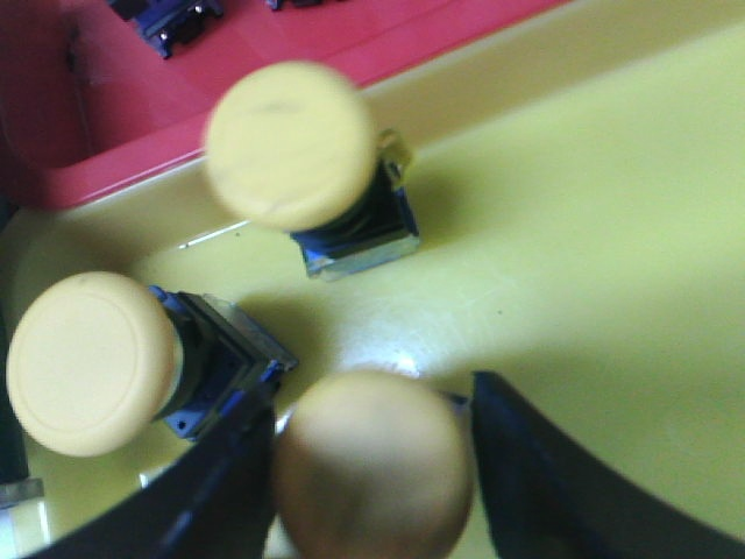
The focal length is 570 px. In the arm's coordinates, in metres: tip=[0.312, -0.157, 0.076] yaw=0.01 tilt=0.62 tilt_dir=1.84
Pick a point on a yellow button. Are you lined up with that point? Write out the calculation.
Yellow button: pixel (373, 464)
Where the gripper would land if lowered vertically: (383, 423)
Gap right in the image ≈ 0.002 m
Gap up in the image ≈ -0.006 m
Image right, in the arm's axes = (cos(yaw), sin(yaw)) = (cos(0.01), sin(0.01)) = (1.000, 0.010)
Image up, in the arm's axes = (-sin(yaw), cos(yaw)) = (-0.010, 1.000)
Move = gap right × image right + gap up × image up = 0.002 × (1.000, 0.010) + (-0.006) × (-0.010, 1.000) = (0.002, -0.006) m
New position = tip + move = (0.312, -0.157) + (0.002, -0.006) = (0.314, -0.163) m
Length of the move = √(0.002² + (-0.006)²) = 0.006 m
Lined up (within 0.02 m)? 0.006 < 0.02, so yes
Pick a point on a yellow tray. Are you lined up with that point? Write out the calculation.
Yellow tray: pixel (605, 255)
Where the gripper would land if lowered vertically: (383, 423)
Gap right in the image ≈ 0.058 m
Gap up in the image ≈ 0.047 m
Image right, in the arm's axes = (cos(yaw), sin(yaw)) = (cos(0.01), sin(0.01)) = (1.000, 0.010)
Image up, in the arm's axes = (-sin(yaw), cos(yaw)) = (-0.010, 1.000)
Move = gap right × image right + gap up × image up = 0.058 × (1.000, 0.010) + 0.047 × (-0.010, 1.000) = (0.058, 0.048) m
New position = tip + move = (0.312, -0.157) + (0.058, 0.048) = (0.370, -0.109) m
Length of the move = √(0.058² + 0.048²) = 0.075 m
Lined up (within 0.02 m)? 0.075 ≥ 0.02, so no
